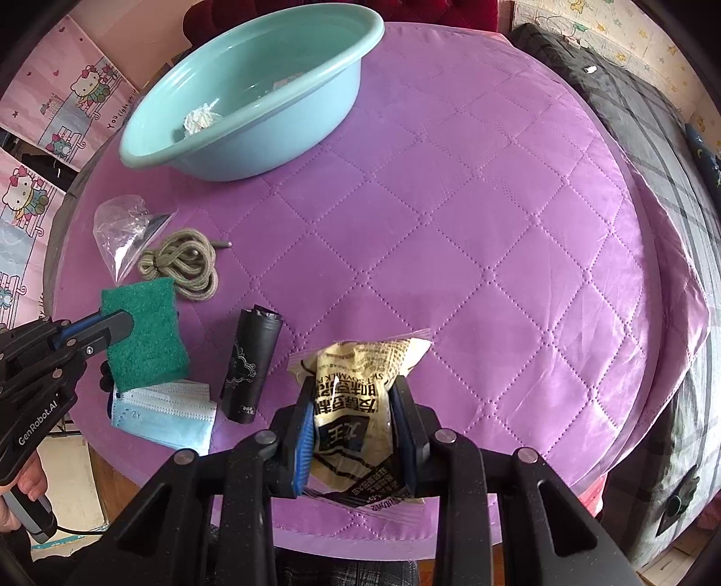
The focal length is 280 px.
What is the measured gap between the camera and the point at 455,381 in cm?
15.9

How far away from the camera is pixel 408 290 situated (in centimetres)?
17.5

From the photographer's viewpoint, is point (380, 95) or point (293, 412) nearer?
point (293, 412)

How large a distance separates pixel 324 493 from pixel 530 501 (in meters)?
0.075

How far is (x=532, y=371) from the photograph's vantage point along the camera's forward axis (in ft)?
0.488

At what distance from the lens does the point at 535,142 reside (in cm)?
17.5

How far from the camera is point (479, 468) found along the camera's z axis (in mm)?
62

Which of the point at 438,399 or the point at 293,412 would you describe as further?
the point at 438,399

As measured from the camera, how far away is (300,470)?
0.075 metres

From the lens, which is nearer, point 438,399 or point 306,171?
point 438,399

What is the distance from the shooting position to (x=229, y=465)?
0.064 meters

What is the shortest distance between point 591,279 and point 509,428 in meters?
0.124

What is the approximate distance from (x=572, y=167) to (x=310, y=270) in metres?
0.248

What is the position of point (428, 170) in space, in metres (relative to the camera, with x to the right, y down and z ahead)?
(0.057, -0.110, 0.189)

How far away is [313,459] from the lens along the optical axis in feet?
0.322

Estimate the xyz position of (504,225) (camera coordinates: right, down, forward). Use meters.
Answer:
(0.105, -0.062, 0.169)

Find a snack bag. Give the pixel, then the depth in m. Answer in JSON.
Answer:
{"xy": [356, 383], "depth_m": 0.103}

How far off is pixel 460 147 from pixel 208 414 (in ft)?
0.968
